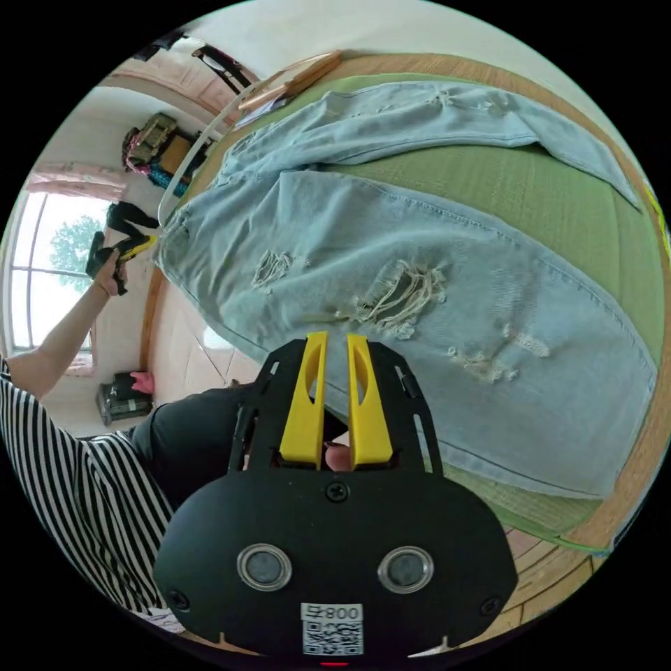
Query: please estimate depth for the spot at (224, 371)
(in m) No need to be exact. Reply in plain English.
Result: Seen from the camera, the spot at (224, 371) lies at a depth of 1.3 m.
